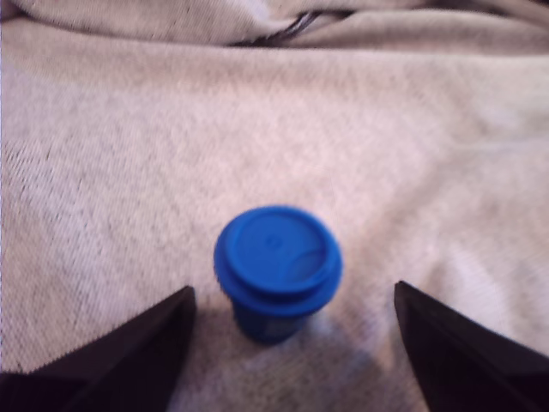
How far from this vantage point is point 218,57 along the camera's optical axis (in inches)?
8.81

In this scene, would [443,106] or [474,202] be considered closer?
[474,202]

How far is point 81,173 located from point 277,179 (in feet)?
0.274

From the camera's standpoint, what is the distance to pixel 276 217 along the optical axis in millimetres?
105

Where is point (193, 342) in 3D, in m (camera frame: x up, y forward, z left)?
(-0.045, 0.126, 0.027)

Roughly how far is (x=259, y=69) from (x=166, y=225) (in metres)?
0.117

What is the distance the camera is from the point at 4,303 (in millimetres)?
124

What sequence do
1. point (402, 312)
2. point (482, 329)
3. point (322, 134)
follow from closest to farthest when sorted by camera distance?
point (482, 329)
point (402, 312)
point (322, 134)

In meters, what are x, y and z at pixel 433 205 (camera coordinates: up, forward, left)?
(0.000, 0.176, -0.070)

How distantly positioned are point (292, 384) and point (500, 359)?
0.062 metres

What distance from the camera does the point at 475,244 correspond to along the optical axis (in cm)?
16.4

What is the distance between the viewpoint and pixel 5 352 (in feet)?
0.376

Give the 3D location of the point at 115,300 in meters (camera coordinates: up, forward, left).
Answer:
(-0.032, 0.131, 0.054)

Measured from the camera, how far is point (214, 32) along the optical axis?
0.229 m

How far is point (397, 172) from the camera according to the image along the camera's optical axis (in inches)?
7.46

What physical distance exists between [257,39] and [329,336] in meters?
0.183

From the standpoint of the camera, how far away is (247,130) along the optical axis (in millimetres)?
196

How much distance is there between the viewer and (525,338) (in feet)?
0.459

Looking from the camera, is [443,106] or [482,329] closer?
[482,329]

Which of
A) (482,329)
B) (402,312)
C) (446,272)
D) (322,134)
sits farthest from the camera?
(322,134)

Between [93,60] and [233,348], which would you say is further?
[93,60]

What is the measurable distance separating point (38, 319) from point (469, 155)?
19.9 centimetres

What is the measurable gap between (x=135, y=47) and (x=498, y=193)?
0.208 m
